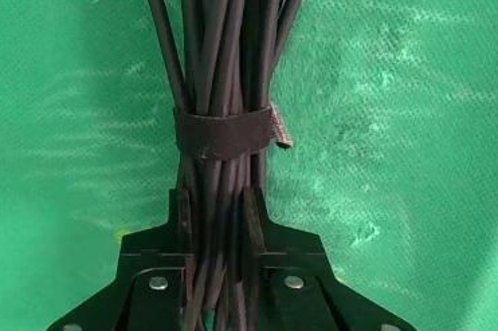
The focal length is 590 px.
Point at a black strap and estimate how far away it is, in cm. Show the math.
Position in the image: (214, 137)
Edge pixels: (177, 136), (276, 132)
Span in the image = √((276 - 177)² + (136 - 132)²) = 99 px
Real span ≈ 2.5 cm
Depth = focal length × real span / span in the image = 590 × 2.5 / 99 = 14.9 cm
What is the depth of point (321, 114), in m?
0.18
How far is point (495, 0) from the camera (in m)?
0.16
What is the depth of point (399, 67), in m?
0.17
